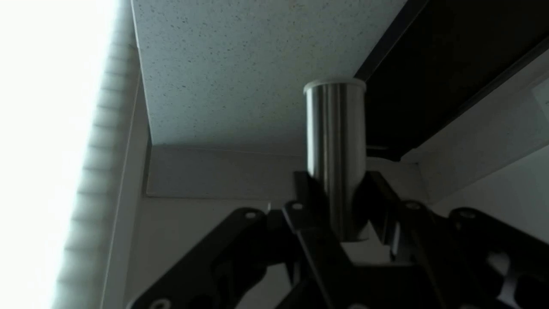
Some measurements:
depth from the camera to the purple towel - no purple towel in view
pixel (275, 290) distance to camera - 59.3cm
